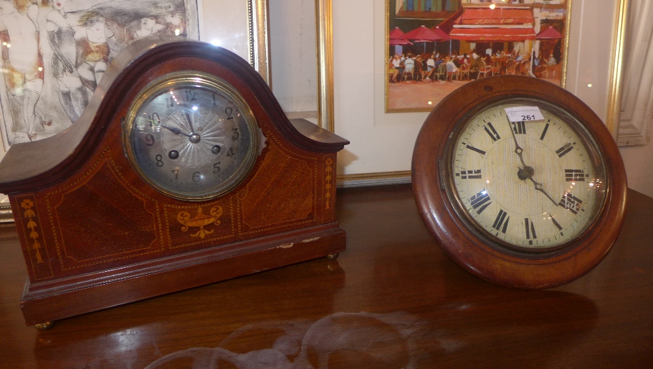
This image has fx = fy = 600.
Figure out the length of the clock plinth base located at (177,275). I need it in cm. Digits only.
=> 32.5
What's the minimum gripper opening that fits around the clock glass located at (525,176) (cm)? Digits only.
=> 16.8
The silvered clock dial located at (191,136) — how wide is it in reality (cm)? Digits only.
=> 12.8
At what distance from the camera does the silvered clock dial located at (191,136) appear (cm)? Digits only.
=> 57.1
